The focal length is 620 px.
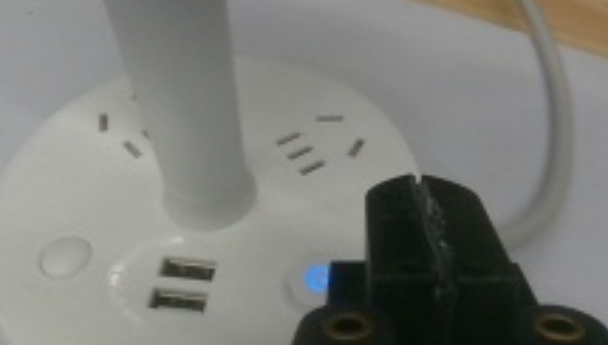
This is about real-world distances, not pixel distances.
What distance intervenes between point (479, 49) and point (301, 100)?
3.95 inches

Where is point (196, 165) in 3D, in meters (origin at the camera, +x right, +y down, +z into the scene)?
(-0.024, -0.001, 0.144)

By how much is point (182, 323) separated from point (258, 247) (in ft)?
0.09

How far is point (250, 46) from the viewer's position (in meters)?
0.25

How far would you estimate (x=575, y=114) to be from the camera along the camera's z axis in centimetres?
22.7

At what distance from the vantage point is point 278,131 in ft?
0.59

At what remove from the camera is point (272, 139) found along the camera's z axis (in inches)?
6.98

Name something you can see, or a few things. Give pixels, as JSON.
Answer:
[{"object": "small blue-lit button", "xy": [318, 281]}, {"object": "white cable", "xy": [558, 106]}]

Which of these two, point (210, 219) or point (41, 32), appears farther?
point (41, 32)

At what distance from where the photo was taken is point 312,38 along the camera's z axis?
255 millimetres

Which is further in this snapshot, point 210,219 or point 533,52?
point 533,52

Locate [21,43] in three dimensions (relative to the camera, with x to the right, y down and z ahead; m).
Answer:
(-0.111, -0.050, 0.254)

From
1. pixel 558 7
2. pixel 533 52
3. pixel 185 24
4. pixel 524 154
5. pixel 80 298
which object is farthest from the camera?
pixel 558 7

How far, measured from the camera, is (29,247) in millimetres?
157

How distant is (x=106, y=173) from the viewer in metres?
0.17

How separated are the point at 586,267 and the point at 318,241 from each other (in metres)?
0.09

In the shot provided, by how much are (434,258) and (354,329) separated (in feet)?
0.05

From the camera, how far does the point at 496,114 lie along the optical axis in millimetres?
227
